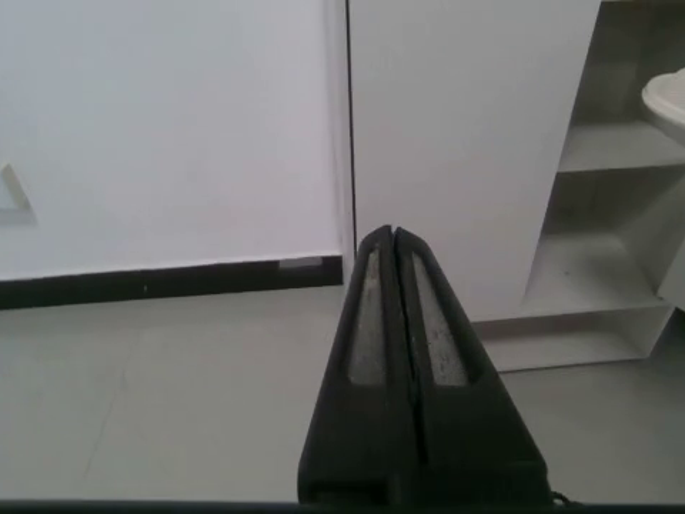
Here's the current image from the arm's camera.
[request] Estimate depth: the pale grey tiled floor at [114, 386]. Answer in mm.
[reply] 809 millimetres, roughly.
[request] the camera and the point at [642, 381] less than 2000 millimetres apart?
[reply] yes
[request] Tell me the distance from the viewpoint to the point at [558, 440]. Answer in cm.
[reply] 71.2 centimetres.
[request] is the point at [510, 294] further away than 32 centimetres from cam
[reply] yes
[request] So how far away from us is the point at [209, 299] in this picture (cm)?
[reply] Close to 93.6 centimetres.
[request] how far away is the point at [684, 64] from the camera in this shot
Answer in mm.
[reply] That's 658 millimetres.
